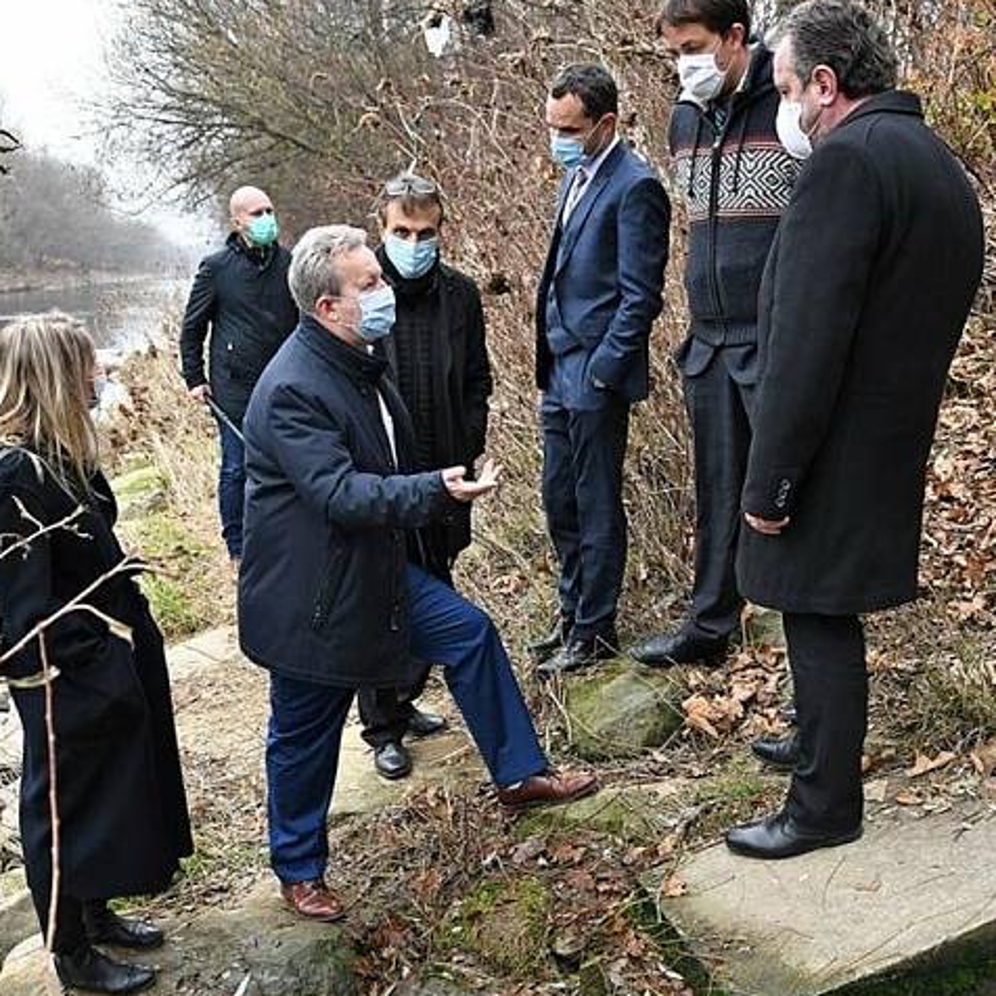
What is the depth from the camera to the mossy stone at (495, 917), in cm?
390.7
